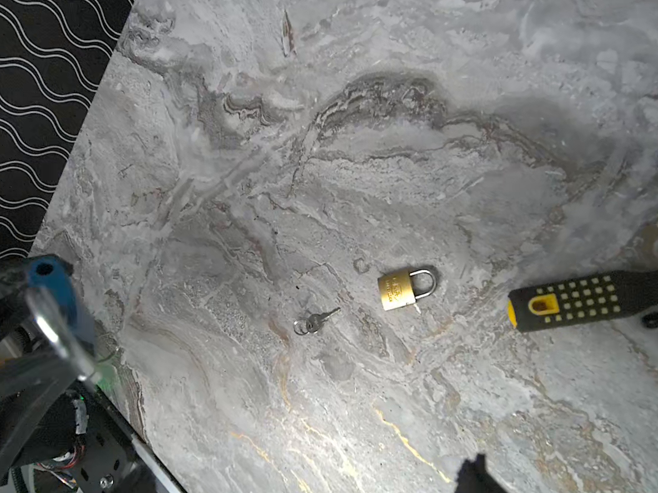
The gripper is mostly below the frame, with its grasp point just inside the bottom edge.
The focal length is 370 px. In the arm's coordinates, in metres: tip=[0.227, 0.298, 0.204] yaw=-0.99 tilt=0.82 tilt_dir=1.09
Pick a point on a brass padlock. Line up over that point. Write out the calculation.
Brass padlock: pixel (397, 284)
Spot straight below the gripper: (430, 409)
Offset right in the picture ~ -0.014 m
Offset up in the picture ~ 0.084 m
Picture right, in the arm's axes = (cos(yaw), sin(yaw)) = (cos(-0.99), sin(-0.99)) = (0.549, -0.836)
Picture up, in the arm's axes = (-sin(yaw), cos(yaw)) = (0.836, 0.549)
Move = offset right * picture right + offset up * picture up = -0.014 * (0.549, -0.836) + 0.084 * (0.836, 0.549) = (0.063, 0.058) m
Goal = tip + move = (0.227, 0.298) + (0.063, 0.058) = (0.290, 0.356) m
Distance to move = sqrt(0.063**2 + 0.058**2) = 0.086 m
Lined up before the move (within 0.02 m)? 0.086 >= 0.02, so no
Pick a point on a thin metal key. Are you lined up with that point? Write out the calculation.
Thin metal key: pixel (308, 326)
Spot straight below the gripper: (430, 409)
Offset right in the picture ~ -0.094 m
Offset up in the picture ~ 0.059 m
Picture right, in the arm's axes = (cos(yaw), sin(yaw)) = (cos(-0.99), sin(-0.99)) = (0.549, -0.836)
Picture up, in the arm's axes = (-sin(yaw), cos(yaw)) = (0.836, 0.549)
Move = offset right * picture right + offset up * picture up = -0.094 * (0.549, -0.836) + 0.059 * (0.836, 0.549) = (-0.002, 0.111) m
Goal = tip + move = (0.227, 0.298) + (-0.002, 0.111) = (0.225, 0.409) m
Distance to move = sqrt((-0.002)**2 + 0.111**2) = 0.111 m
Lined up (within 0.02 m)? 0.111 >= 0.02, so no
